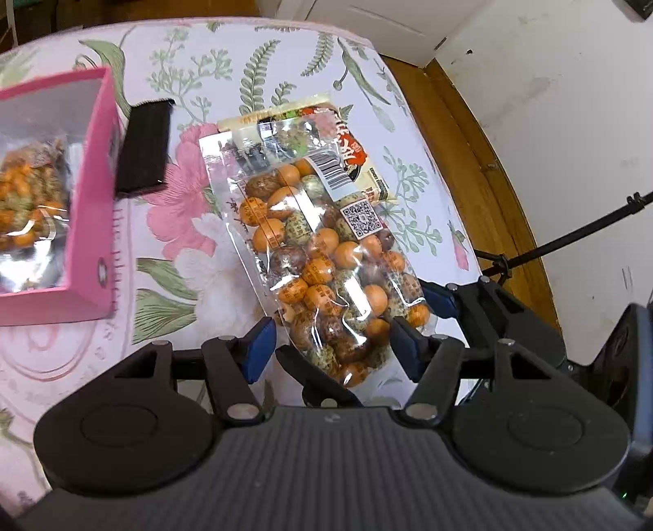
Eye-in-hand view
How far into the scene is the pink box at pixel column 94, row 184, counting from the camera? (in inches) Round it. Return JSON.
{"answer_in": 7}
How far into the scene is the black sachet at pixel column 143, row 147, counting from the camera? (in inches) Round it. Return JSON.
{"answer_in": 11}
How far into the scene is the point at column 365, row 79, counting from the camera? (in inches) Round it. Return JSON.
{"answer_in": 20}
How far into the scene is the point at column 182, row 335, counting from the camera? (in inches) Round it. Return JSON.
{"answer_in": 10}
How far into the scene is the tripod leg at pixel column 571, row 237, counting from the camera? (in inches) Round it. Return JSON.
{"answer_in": 21}
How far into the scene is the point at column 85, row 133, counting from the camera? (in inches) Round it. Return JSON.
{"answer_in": 9}
